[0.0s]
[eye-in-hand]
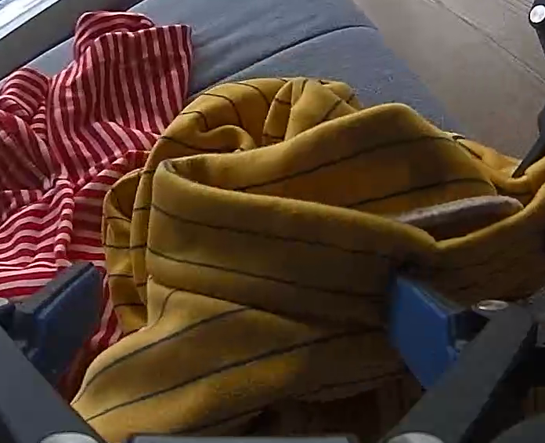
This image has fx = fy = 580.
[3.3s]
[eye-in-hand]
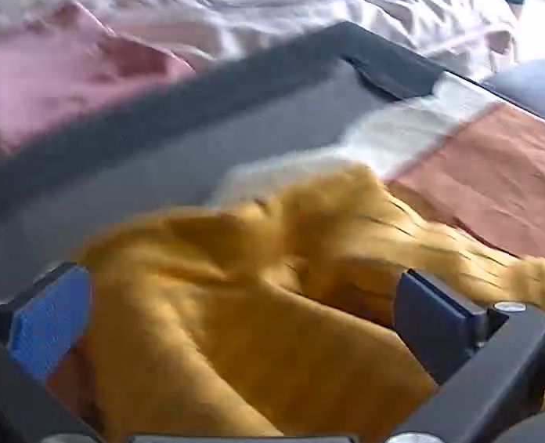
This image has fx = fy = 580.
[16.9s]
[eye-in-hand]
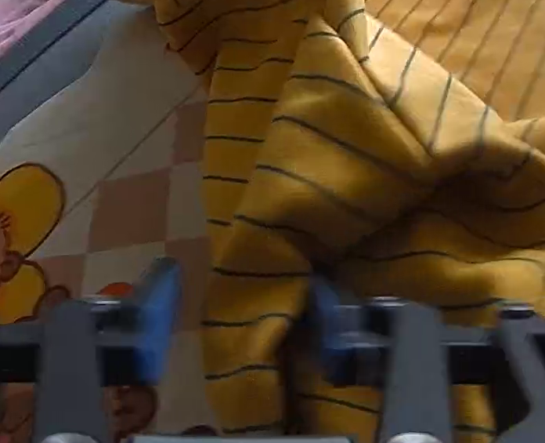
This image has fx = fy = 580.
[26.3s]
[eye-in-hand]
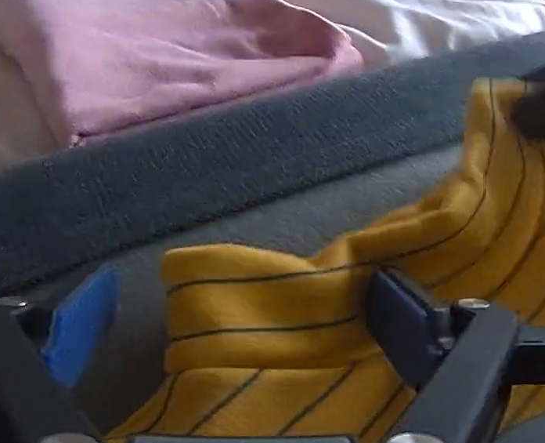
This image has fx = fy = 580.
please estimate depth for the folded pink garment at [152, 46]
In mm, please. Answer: 301 millimeters
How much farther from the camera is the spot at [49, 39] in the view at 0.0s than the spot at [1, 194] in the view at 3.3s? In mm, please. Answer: 381 millimeters
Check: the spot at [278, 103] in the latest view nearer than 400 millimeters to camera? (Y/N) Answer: Y
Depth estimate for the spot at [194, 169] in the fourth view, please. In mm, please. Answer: 220 millimeters
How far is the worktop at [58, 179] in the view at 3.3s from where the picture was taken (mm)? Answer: 336 millimeters
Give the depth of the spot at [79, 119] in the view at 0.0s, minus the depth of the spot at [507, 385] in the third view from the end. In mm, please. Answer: 305 millimeters
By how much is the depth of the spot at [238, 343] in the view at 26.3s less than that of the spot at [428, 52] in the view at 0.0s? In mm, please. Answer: 363 millimeters
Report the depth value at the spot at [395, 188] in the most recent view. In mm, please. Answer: 227 millimeters
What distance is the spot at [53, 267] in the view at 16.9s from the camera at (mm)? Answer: 257 millimeters
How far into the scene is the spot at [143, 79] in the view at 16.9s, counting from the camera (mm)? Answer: 312 millimeters
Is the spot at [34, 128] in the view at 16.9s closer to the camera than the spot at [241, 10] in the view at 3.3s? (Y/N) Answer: Y
